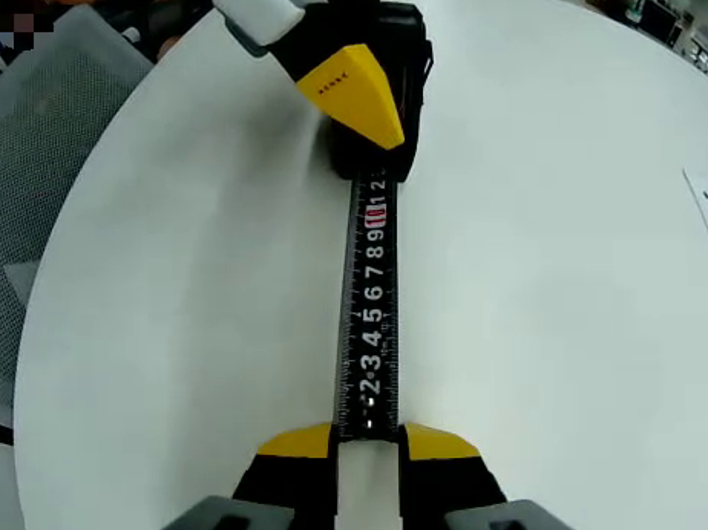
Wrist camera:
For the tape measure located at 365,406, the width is 22 mm.
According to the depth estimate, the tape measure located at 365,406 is 112 mm from the camera.
